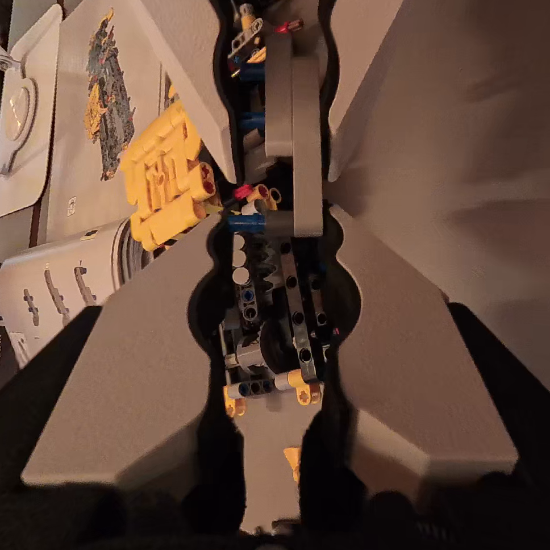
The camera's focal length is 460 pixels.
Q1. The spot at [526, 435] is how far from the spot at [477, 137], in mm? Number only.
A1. 141

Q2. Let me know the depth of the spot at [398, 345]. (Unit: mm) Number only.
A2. 85

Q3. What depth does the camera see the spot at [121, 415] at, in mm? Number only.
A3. 73

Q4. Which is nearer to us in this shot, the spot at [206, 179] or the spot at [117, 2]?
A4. spot at [206, 179]

